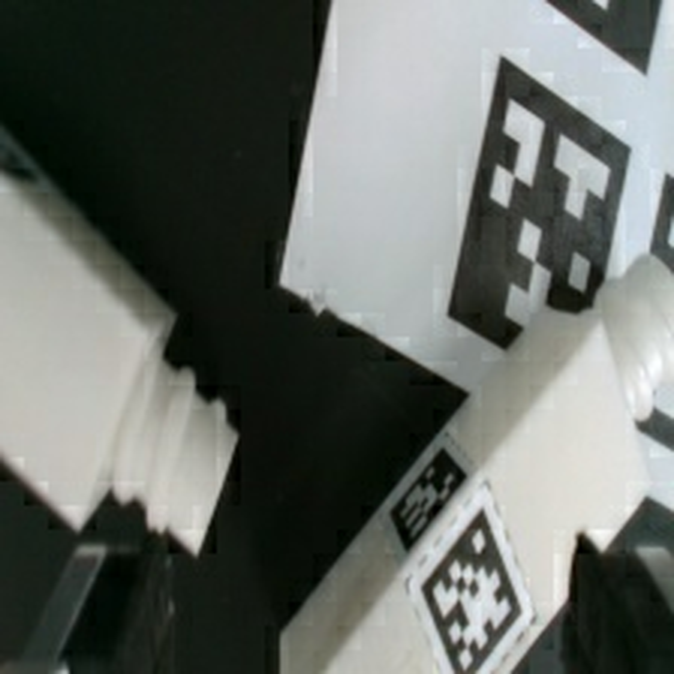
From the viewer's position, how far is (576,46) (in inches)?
5.96

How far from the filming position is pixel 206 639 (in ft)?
0.48

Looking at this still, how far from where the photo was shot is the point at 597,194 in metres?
0.15

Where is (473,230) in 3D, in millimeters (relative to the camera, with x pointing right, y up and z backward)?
(42, 18, -150)

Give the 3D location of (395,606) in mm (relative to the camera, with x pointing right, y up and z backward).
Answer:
(14, -39, -121)

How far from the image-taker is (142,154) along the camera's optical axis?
0.14m

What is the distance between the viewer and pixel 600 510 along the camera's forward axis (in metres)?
0.12

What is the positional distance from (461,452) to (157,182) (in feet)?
0.32

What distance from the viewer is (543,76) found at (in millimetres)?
151

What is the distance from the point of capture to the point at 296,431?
0.480 feet

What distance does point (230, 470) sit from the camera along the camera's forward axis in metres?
0.14

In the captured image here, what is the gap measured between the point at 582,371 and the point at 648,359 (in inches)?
0.90

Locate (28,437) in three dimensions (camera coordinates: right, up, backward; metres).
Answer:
(-0.071, -0.014, -0.108)

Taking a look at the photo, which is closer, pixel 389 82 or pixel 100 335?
pixel 100 335

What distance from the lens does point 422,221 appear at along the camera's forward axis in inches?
5.83

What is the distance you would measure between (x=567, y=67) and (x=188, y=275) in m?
0.12

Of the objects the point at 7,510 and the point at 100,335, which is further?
the point at 7,510

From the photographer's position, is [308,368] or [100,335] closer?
[100,335]

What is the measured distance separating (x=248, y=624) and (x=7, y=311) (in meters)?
0.08

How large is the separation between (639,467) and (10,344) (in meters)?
0.15

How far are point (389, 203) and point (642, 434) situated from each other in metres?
0.10
